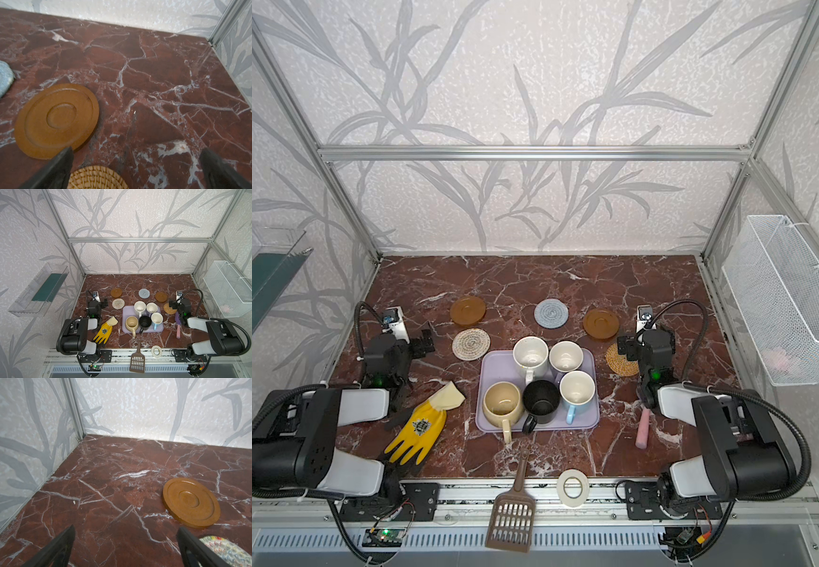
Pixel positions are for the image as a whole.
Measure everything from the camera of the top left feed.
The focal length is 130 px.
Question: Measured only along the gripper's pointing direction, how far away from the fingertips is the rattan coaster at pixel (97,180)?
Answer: Roughly 2.5 cm.

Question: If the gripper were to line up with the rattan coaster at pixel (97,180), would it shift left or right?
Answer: Hmm, left.

